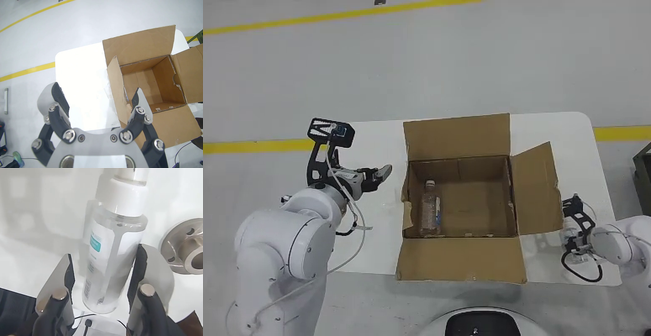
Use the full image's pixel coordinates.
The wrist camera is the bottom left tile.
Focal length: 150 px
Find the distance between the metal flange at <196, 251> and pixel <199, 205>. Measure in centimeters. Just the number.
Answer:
3.8
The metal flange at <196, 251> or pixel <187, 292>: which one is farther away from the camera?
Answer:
pixel <187, 292>
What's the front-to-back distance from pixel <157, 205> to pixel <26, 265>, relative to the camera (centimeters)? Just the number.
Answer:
4.6
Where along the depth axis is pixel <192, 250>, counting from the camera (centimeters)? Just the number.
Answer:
11.9
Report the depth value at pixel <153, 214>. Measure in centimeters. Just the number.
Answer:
12.8
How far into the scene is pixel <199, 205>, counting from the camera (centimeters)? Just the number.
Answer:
12.0
